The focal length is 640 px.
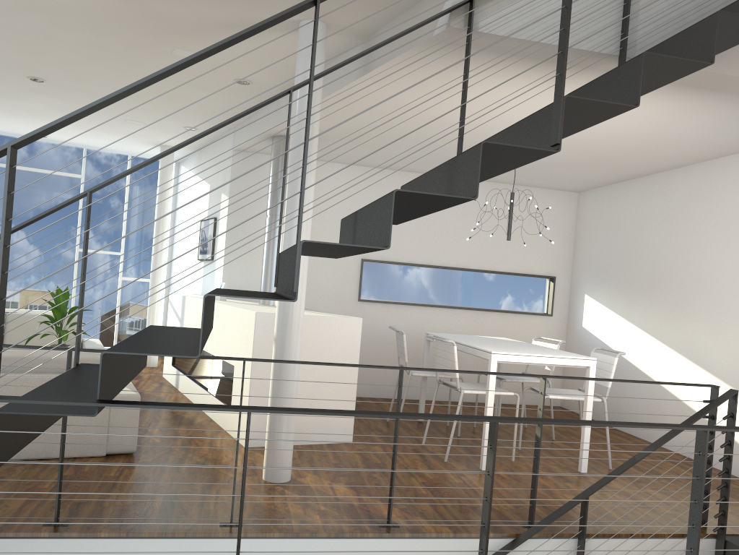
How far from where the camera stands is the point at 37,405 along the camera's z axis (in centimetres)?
171

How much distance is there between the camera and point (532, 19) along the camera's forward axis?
112 inches

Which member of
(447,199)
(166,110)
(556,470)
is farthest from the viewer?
(166,110)

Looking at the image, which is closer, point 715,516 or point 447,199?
point 447,199

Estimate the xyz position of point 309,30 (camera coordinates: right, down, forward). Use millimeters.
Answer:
(-311, -1360, 3306)

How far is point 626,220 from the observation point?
5.71m

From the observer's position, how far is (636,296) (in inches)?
216

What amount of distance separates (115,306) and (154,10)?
5.08 meters

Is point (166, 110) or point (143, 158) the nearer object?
point (166, 110)

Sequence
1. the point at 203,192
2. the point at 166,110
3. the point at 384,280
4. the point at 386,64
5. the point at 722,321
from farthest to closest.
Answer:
1. the point at 203,192
2. the point at 384,280
3. the point at 166,110
4. the point at 722,321
5. the point at 386,64

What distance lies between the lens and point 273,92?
15.2 ft

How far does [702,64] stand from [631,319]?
3.85 meters

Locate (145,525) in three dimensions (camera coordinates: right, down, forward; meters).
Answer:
(-0.92, 0.95, 2.63)

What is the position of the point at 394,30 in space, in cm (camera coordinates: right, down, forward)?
(12, -132, 321)

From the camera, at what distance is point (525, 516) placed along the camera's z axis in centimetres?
313

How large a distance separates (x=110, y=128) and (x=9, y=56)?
2027mm

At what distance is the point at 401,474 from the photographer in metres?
3.67

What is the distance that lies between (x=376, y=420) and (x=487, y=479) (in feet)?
10.9

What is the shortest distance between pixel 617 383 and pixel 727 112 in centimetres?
274

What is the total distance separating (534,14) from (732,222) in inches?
100

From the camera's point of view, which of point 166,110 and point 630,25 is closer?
point 630,25

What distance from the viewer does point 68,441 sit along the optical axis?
3.44m

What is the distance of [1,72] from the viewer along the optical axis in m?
4.70
